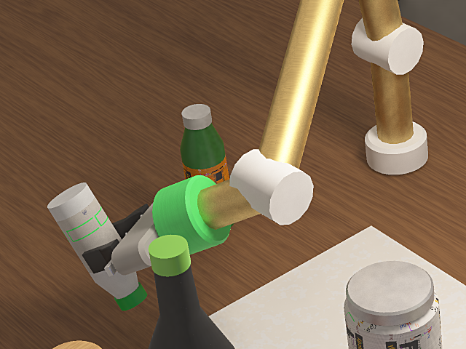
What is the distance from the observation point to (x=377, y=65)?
1758mm

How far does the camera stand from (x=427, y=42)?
80.75 inches

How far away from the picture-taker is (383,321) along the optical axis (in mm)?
1404

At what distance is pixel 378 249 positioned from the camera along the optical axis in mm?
1710

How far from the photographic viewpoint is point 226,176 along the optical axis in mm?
1747

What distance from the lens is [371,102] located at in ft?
6.404

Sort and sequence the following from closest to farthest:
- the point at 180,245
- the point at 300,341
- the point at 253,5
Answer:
1. the point at 180,245
2. the point at 300,341
3. the point at 253,5

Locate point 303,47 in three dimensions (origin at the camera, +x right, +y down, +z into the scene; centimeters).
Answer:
(6.5, -11.8, 153.6)

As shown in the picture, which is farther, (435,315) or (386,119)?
(386,119)

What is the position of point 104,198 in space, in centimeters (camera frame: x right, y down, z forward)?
(-14.4, 2.7, 185.5)

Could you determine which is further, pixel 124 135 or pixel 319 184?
pixel 124 135

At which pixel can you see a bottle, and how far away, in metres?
(92, 235), 1.577 metres

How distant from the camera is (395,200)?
178.0 cm

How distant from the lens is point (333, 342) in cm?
159.6

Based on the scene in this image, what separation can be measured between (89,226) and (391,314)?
0.330m

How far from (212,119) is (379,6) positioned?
330 millimetres

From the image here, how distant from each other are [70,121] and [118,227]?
41.7 centimetres

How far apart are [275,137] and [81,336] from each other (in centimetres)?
31.7
